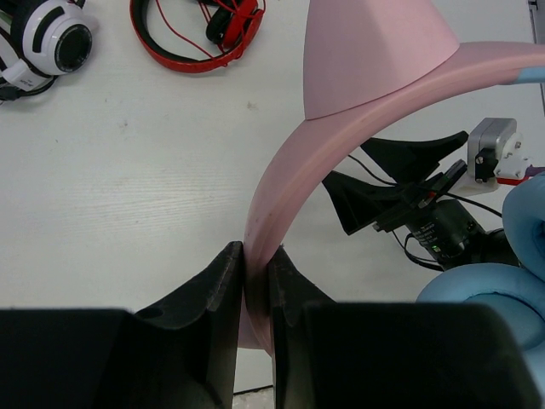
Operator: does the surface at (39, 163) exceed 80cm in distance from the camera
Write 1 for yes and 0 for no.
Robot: 0
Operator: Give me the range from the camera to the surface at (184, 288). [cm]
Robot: 9.3cm
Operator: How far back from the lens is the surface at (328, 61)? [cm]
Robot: 9.9cm
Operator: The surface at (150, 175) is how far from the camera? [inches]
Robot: 19.4in
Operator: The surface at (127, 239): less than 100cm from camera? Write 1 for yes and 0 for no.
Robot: 1
